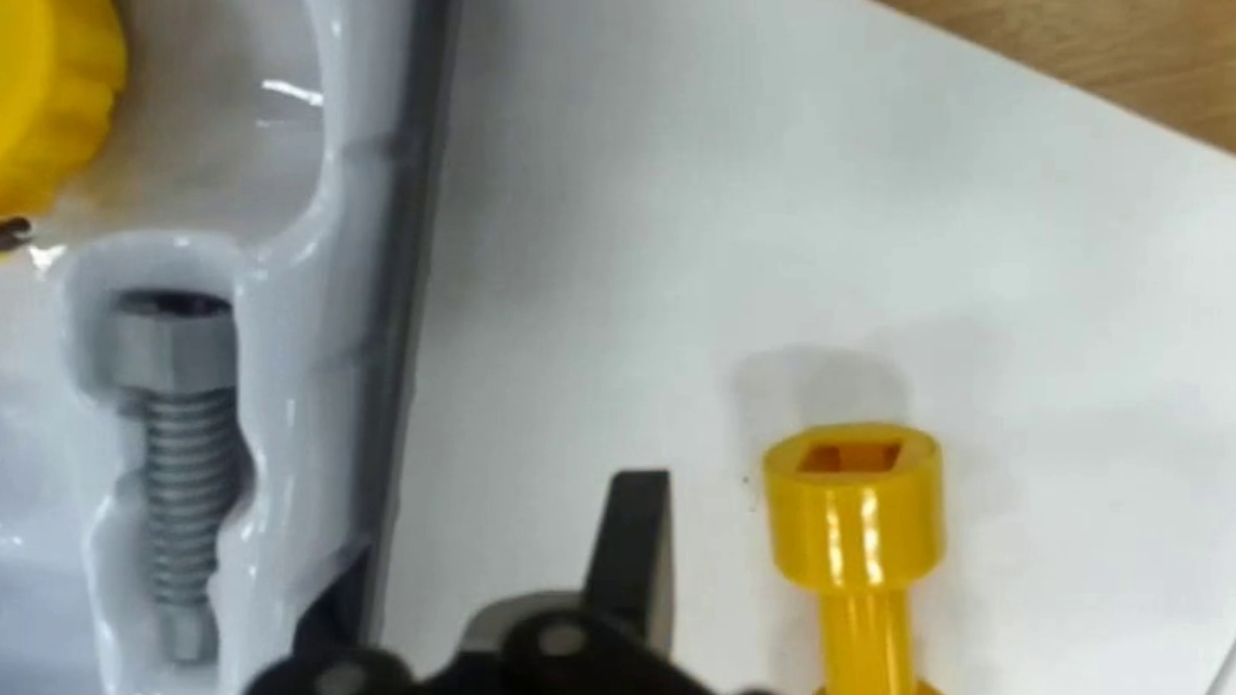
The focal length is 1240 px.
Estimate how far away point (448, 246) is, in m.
0.211
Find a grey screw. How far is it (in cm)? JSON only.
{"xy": [177, 351], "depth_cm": 15.5}
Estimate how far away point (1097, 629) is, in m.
0.232
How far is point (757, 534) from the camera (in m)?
0.226
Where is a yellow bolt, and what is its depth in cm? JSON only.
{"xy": [855, 475], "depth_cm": 19.9}
